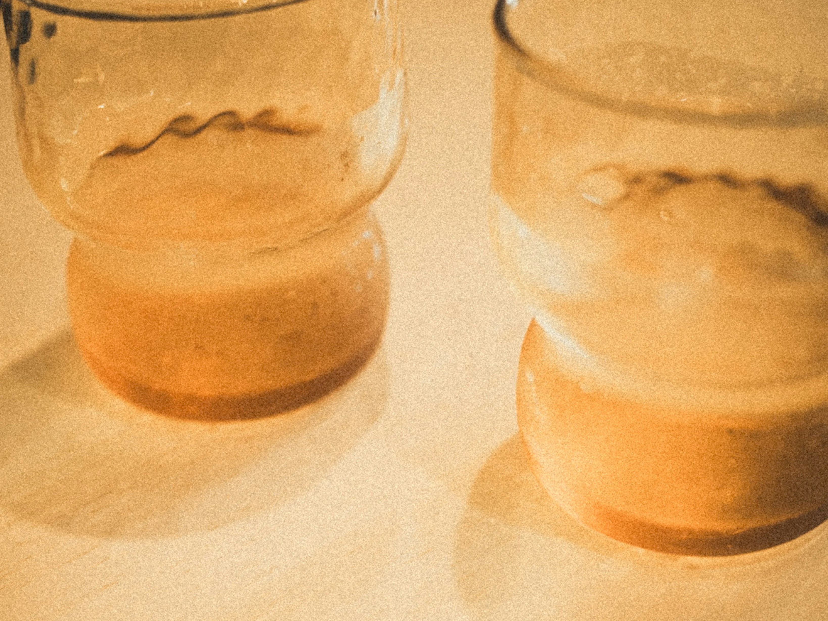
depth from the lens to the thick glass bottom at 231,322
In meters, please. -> 0.323
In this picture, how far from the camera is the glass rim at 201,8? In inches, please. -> 11.4
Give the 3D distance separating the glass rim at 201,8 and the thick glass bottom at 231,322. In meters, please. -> 0.063
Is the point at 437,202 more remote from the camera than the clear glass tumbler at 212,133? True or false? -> True.
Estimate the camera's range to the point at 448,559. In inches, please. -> 11.9
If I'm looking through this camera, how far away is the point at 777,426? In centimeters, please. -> 28.1
